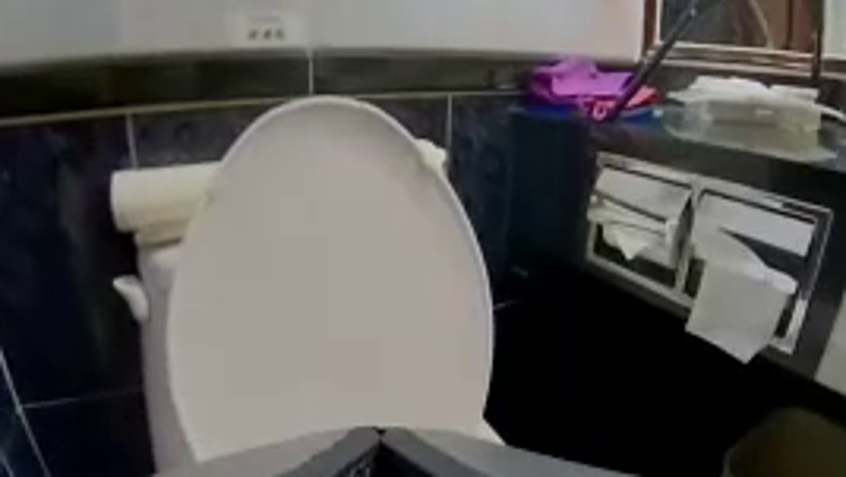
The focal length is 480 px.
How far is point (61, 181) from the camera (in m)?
0.537
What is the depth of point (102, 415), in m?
0.626
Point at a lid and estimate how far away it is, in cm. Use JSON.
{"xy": [317, 273], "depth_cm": 46.9}
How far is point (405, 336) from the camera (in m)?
0.505
